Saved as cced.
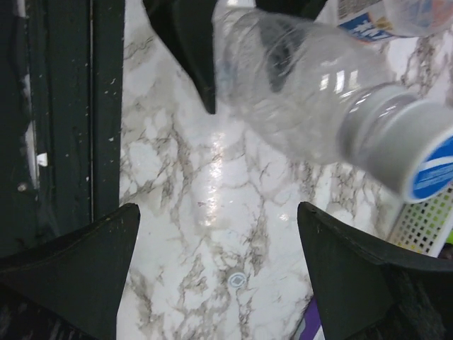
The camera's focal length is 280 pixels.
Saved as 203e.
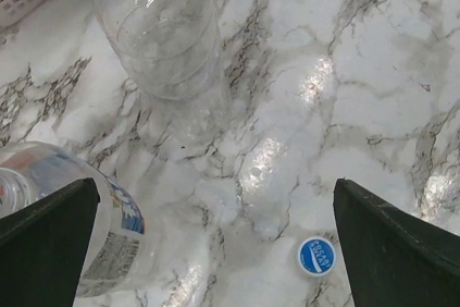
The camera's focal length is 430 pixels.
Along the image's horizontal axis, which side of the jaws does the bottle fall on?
left
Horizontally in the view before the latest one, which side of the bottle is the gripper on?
left
